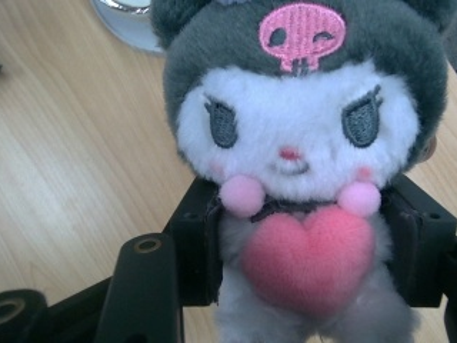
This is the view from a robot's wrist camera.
Operator: How wide do my fingers need to spread to hold the pink heart at (310, 259)?
Robot: 0.027 m
Operator: How far does the plush toy at (293, 143) lie from the point of view of this shot?
Robot: 0.072 m
Operator: Say the depth of the pink heart at (310, 259).
Robot: 0.072 m
